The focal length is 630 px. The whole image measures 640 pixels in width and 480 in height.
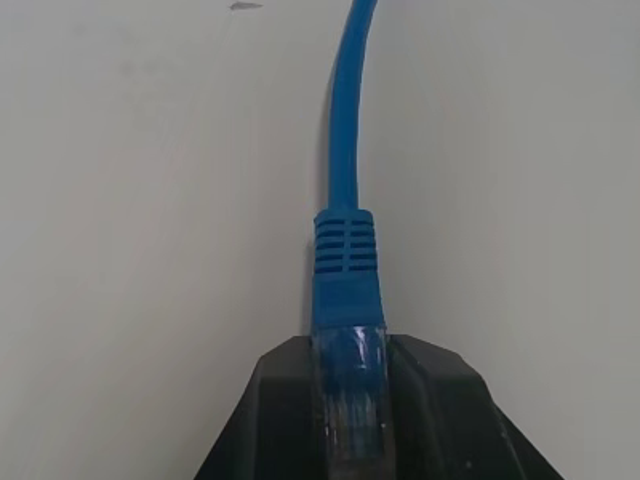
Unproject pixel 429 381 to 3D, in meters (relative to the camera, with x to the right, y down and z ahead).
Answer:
(0.013, 0.017, 0.077)

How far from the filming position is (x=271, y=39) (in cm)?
13.4

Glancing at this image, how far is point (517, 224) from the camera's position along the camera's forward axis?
113 mm

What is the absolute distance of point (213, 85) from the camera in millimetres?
128

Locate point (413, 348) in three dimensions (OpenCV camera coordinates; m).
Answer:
(0.013, 0.015, 0.090)

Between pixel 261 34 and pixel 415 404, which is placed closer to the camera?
pixel 415 404

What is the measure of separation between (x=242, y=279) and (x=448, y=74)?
0.059 m

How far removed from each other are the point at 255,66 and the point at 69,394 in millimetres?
73

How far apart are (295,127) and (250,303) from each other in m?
0.037

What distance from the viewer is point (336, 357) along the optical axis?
92mm

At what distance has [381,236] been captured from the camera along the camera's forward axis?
111 millimetres

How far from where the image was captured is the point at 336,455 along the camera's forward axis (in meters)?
0.088

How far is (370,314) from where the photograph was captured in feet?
0.308

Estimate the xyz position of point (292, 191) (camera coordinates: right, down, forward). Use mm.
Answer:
(-5, -9, 116)

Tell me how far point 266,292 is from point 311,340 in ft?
0.051

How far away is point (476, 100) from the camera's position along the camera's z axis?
0.126 meters

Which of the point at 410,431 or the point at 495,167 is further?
the point at 495,167

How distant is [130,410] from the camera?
96 mm

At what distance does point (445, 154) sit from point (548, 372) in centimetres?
4.4

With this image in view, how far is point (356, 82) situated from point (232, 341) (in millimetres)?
55
